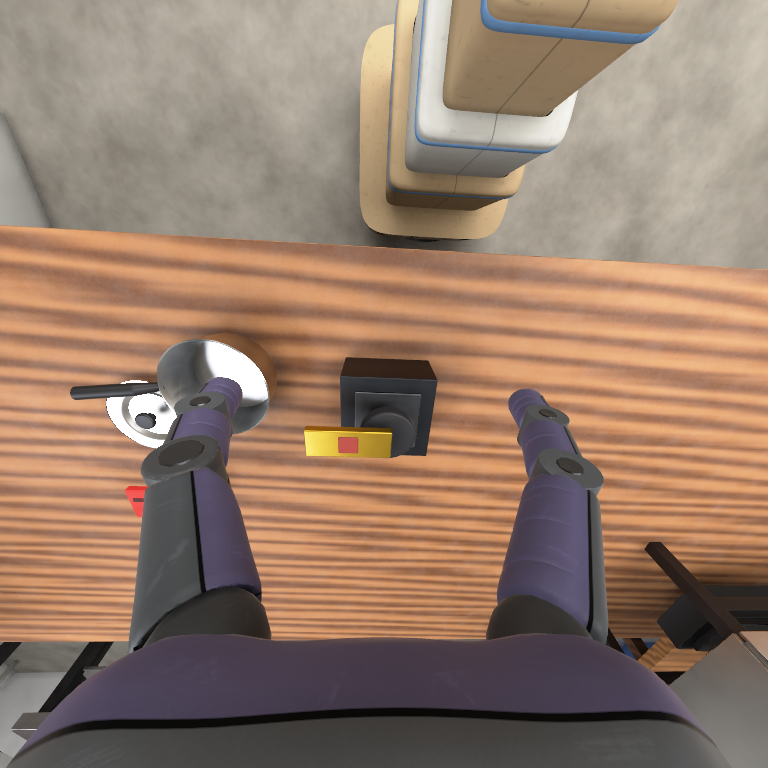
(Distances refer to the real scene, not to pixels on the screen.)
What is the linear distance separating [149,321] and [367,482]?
543 mm

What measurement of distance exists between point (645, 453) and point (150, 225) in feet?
5.946

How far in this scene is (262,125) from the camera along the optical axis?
3.194 ft

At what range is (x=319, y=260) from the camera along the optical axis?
1.459ft

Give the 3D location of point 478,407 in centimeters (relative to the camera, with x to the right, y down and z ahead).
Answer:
(20.0, 5.0, 57.6)

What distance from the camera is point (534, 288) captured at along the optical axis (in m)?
0.472

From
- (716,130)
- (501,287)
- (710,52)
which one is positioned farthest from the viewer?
(716,130)

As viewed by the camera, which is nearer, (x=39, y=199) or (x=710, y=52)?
(x=710, y=52)

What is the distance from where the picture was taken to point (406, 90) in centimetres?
58.9

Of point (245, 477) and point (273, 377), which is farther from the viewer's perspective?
point (245, 477)

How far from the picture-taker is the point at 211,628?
4.4cm

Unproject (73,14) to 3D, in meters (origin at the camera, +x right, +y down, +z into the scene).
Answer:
(-0.967, -1.150, 0.848)

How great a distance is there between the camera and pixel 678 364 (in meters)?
0.543

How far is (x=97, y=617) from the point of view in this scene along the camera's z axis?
0.896m

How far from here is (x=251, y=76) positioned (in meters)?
0.918

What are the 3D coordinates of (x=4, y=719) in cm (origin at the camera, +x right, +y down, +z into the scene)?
(-348.9, 308.4, 250.4)

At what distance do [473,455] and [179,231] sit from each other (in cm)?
139.0

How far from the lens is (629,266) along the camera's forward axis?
461 millimetres

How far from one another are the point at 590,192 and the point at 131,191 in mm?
1796

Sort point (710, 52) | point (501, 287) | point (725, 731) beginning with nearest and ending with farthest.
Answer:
point (501, 287) → point (725, 731) → point (710, 52)

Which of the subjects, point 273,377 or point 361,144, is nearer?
point 273,377

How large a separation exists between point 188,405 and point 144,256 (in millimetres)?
500

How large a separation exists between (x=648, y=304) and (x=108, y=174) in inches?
68.00
